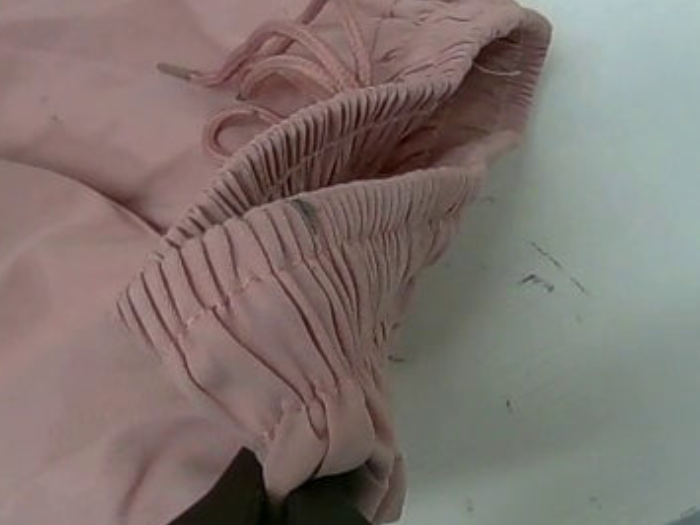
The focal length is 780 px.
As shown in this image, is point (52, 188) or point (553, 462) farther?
point (553, 462)

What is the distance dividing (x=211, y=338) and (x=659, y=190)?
0.251 meters

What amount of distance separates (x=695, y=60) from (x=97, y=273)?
244 mm

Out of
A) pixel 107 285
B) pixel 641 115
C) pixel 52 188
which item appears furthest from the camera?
pixel 641 115

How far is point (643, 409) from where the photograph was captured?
13.14 inches

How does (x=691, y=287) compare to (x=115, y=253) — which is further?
(x=691, y=287)

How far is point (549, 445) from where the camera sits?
337 mm

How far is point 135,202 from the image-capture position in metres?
0.289

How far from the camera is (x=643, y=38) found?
1.047 feet

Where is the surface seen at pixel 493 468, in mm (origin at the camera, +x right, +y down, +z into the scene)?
(64, 92, 339)

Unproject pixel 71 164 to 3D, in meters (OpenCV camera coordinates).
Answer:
(-0.105, -0.037, 0.293)

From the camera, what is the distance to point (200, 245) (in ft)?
0.432

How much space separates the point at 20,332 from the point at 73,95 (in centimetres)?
9.6

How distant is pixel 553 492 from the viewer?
13.37 inches

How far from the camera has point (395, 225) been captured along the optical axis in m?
0.151

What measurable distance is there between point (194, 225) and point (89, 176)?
0.171 metres

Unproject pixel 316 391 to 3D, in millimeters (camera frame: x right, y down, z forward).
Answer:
(-6, 21, 126)

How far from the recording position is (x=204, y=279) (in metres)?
0.129

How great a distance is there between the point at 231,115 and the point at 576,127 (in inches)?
5.56

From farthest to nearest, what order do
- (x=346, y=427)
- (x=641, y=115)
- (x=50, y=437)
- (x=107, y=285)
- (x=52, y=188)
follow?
(x=641, y=115)
(x=52, y=188)
(x=107, y=285)
(x=50, y=437)
(x=346, y=427)

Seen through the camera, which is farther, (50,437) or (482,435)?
(482,435)

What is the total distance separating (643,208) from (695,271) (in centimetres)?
3.5

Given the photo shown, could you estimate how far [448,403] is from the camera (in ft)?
1.107
